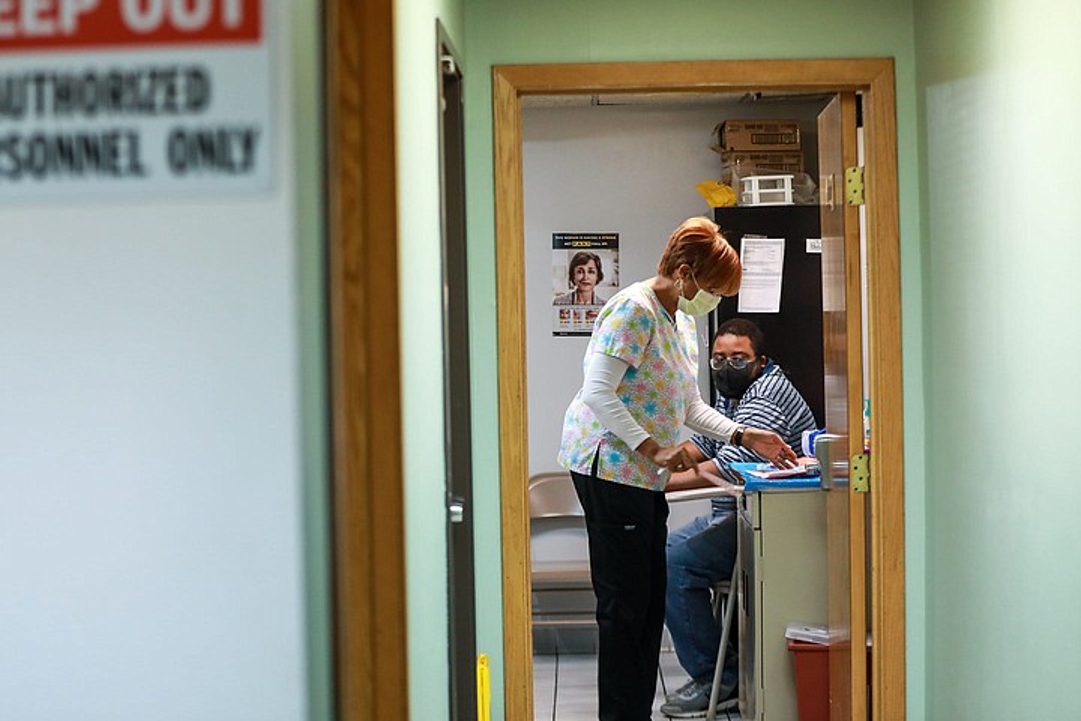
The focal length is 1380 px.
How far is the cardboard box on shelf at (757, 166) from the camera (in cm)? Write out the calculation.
Edges: (721, 167), (803, 160)
Real size: about 36.0 cm
Size in pixels = sqrt((803 - 721)^2 + (167 - 160)^2) = 82 px
Distance = focal length * real size / size in pixels = 1380 * 36.0 / 82 = 605.9 cm
